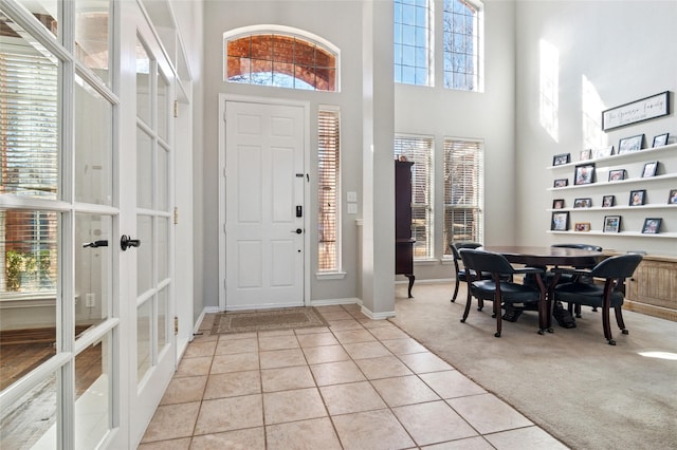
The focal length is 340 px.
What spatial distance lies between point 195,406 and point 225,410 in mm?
195

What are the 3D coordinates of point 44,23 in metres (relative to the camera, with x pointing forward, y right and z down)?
(0.87, -0.75, -0.51)

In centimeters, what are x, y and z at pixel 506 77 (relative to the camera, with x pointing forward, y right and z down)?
(616, 302, -266)

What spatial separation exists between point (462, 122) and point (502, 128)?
809 millimetres

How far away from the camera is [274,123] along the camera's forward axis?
13.9 ft

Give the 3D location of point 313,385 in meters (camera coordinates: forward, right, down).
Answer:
(2.24, -0.16, 1.05)

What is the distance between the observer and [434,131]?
5.79 meters

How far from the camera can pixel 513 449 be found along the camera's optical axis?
159cm

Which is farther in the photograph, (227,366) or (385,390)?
(227,366)

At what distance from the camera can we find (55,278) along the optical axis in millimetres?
915

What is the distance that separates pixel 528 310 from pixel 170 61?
4029mm

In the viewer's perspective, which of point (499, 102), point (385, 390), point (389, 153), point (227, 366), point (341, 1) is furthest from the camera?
point (499, 102)

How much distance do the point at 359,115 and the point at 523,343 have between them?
3.26 metres

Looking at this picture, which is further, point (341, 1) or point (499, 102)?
point (499, 102)

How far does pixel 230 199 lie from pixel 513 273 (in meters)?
3.14

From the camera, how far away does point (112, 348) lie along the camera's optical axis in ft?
4.35

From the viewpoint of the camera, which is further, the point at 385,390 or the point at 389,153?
the point at 389,153

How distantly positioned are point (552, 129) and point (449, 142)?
1.58 m

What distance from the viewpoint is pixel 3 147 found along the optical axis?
0.72 m

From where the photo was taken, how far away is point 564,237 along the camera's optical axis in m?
5.27

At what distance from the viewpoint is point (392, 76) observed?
3.80 metres

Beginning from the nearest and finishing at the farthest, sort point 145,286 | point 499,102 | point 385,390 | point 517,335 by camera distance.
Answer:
point 145,286
point 385,390
point 517,335
point 499,102

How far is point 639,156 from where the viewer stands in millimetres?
4234
